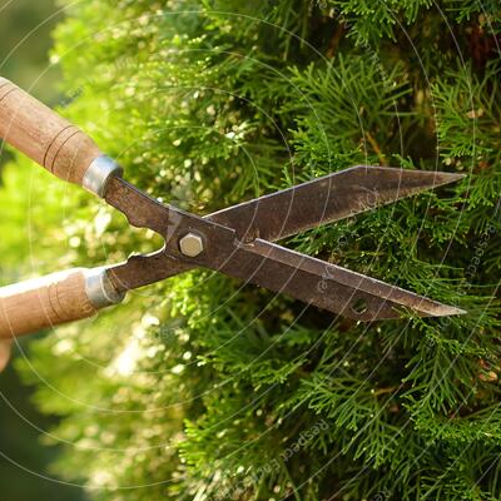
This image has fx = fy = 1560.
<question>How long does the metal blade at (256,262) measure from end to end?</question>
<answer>Approximately 0.29 meters.</answer>
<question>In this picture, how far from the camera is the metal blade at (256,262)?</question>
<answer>I'd estimate 1.21 meters.</answer>
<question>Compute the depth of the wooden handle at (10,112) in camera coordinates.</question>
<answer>About 1.19 meters from the camera.</answer>
